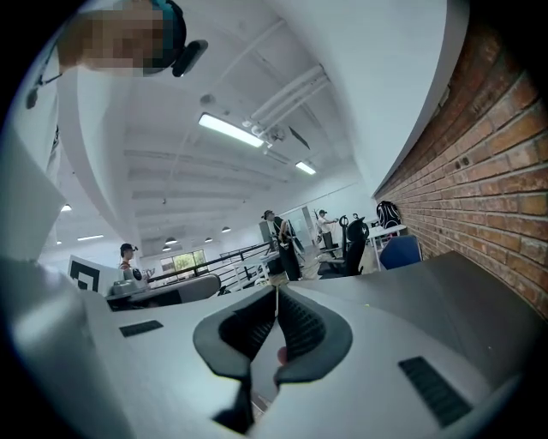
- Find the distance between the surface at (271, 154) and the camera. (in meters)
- 2.672 m.
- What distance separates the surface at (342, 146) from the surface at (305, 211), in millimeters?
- 2974 mm.
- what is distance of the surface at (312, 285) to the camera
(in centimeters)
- 87.5 cm.
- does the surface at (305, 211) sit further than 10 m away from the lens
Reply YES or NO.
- NO.
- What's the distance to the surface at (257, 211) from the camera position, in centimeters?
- 603.7 cm.
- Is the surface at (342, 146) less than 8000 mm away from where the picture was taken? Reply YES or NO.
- YES.
